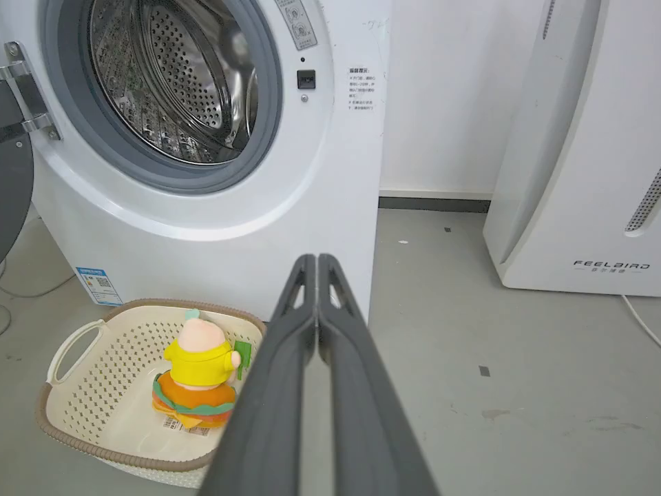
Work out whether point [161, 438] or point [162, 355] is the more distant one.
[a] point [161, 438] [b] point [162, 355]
[b] point [162, 355]
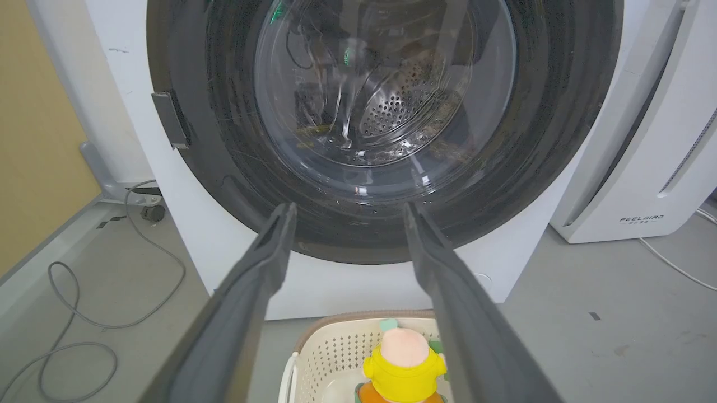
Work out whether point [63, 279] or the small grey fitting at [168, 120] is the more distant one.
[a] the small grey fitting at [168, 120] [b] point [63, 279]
[b] point [63, 279]
